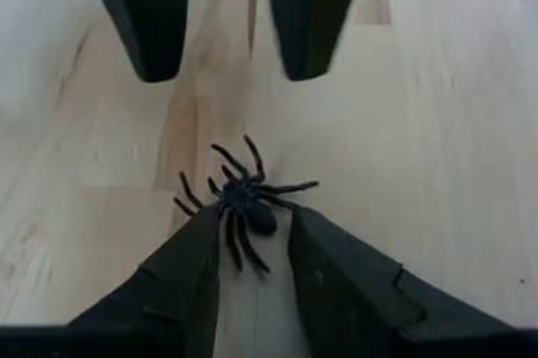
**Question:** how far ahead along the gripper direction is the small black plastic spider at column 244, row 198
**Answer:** 6 mm

